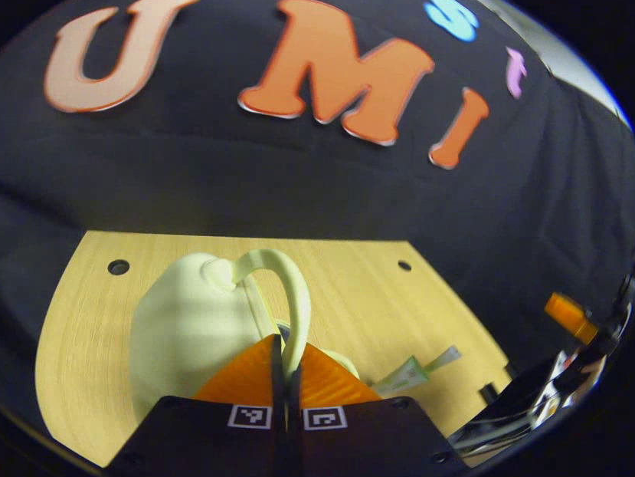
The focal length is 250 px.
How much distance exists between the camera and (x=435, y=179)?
567mm

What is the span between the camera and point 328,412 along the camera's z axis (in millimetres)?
66

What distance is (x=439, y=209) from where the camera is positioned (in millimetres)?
636

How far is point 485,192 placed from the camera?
57.0cm

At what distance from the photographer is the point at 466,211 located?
0.630 metres

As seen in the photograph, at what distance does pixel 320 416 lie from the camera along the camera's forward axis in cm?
6.5

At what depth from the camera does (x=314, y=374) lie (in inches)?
3.93

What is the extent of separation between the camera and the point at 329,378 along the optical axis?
0.317 ft
